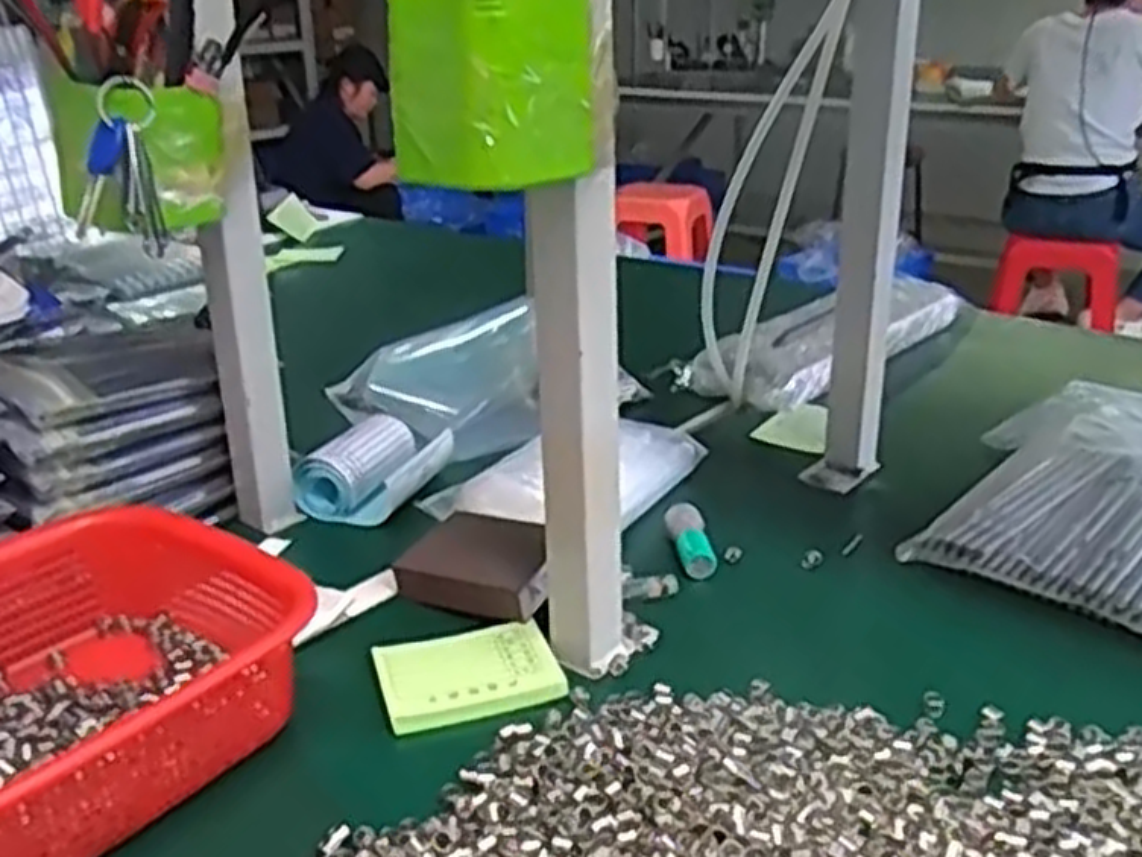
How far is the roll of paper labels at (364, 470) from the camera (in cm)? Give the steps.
Opposite edges: (310, 517), (448, 428)
True size: about 12.5 cm
Size in the image = sqrt((448 - 310)^2 + (517 - 428)^2) = 164 px
Focal length: about 1110 px
Distance = focal length * true size / size in the image = 1110 * 12.5 / 164 = 84.6 cm
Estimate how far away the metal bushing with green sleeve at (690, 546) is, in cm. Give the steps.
Opposite edges: (676, 503), (706, 579)
True size: about 5.4 cm
Size in the image = sqrt((706 - 676)^2 + (579 - 503)^2) = 82 px
Distance = focal length * true size / size in the image = 1110 * 5.4 / 82 = 73.1 cm
